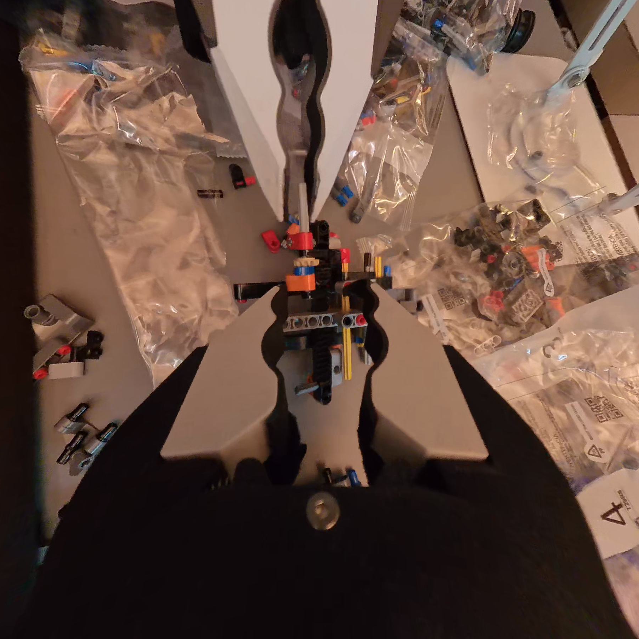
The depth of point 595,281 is 0.227 metres.
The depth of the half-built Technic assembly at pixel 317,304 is 0.152 metres.
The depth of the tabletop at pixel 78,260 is 0.175 metres.
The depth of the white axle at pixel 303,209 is 0.135 metres.
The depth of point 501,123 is 0.253 metres.
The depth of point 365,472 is 0.185 metres.
